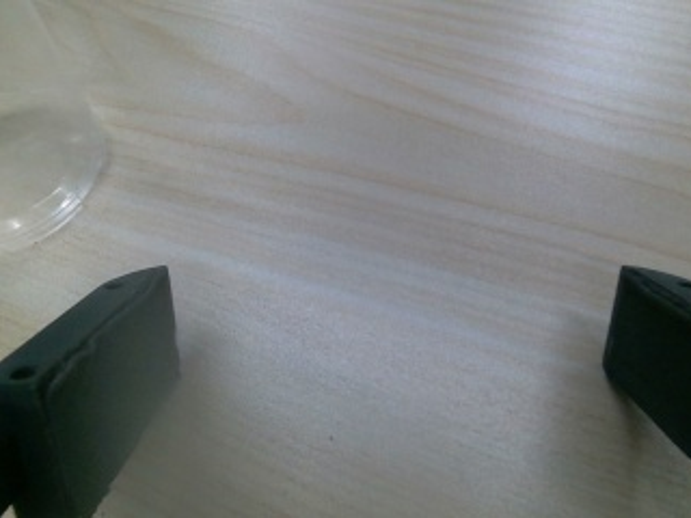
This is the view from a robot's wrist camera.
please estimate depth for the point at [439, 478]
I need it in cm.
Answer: 9.1
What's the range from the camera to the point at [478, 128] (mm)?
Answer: 131
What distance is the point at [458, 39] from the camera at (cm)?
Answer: 14.8
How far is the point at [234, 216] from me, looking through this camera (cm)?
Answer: 11.8
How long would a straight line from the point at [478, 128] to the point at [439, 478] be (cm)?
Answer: 9.1
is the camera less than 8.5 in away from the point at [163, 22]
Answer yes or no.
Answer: Yes
